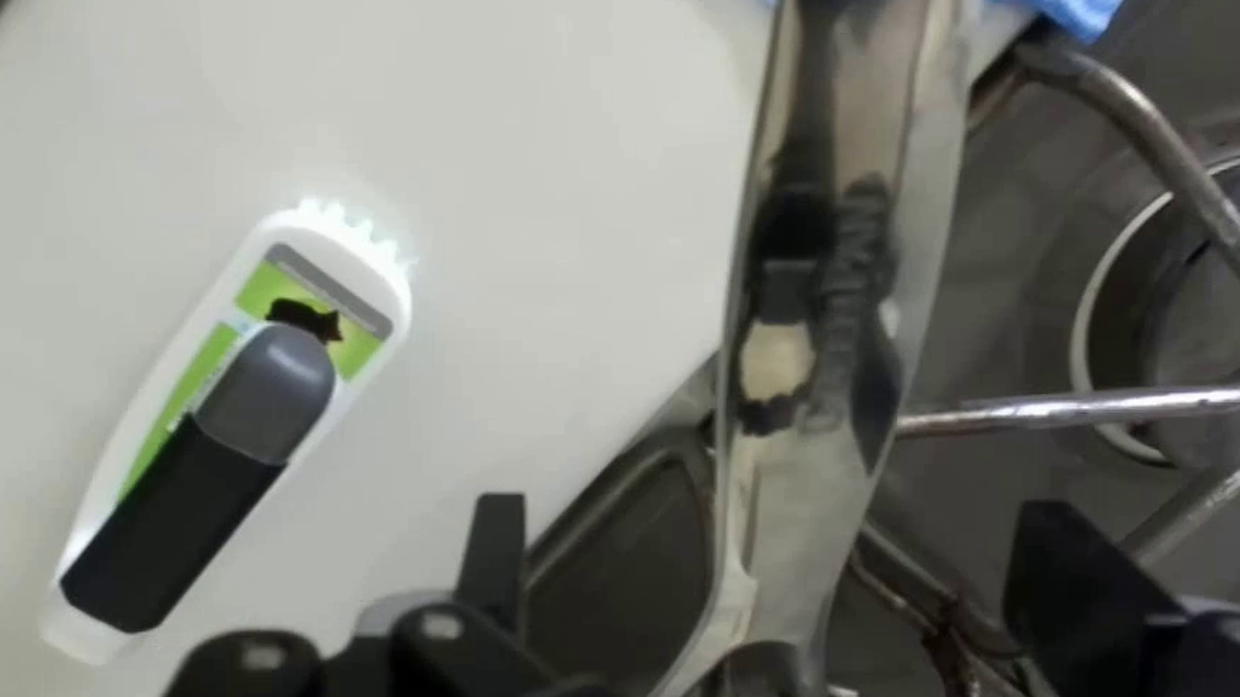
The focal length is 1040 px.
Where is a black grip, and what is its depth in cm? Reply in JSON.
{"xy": [198, 490], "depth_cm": 19.5}
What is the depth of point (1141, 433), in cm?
29.1
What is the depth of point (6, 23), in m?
0.214
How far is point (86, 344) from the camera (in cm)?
24.5
